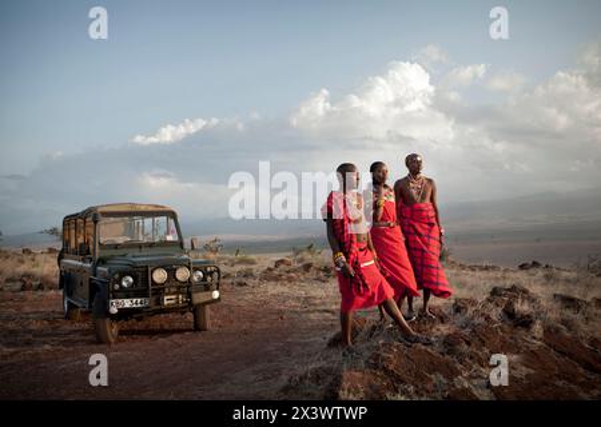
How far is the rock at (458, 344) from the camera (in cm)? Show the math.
Endpoints: (441, 342), (470, 342)
Physical size ≈ 30.4 cm
Size in pixels = 470 − 441 = 29 px
Focal length ≈ 530 px
Depth = focal length × physical size / size in pixels = 530 × 30.4 / 29 = 555.6 cm
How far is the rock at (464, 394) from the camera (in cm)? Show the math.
Endpoints: (445, 397), (478, 397)
Physical size ≈ 28.9 cm
Size in pixels = 478 − 445 = 33 px
Depth = focal length × physical size / size in pixels = 530 × 28.9 / 33 = 464.2 cm
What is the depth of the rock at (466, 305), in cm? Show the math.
Endpoints: (451, 305), (477, 305)
Physical size ≈ 35.0 cm
Size in pixels = 477 − 451 = 26 px
Depth = focal length × physical size / size in pixels = 530 × 35.0 / 26 = 713.5 cm
